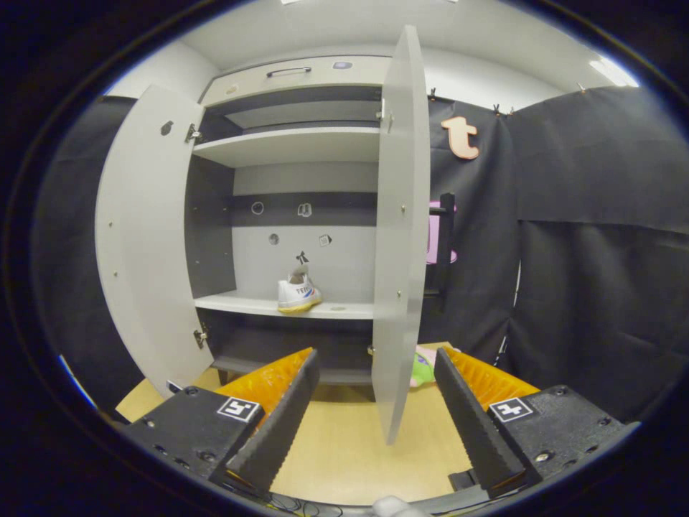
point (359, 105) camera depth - 52.6 cm
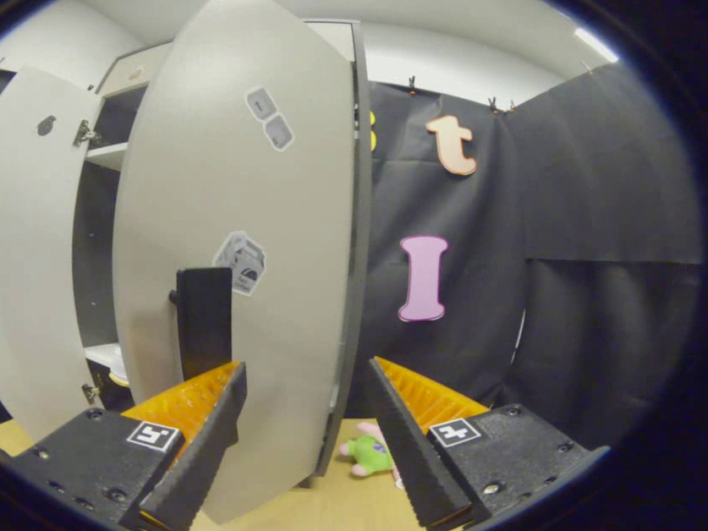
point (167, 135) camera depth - 18.8 cm
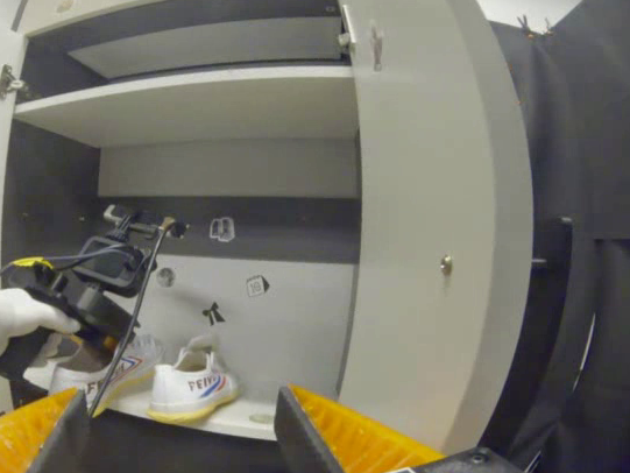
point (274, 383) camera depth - 64.8 cm
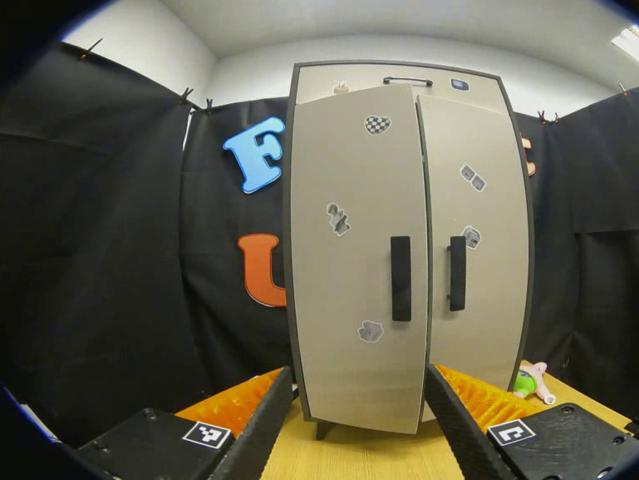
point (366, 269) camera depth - 39.9 cm
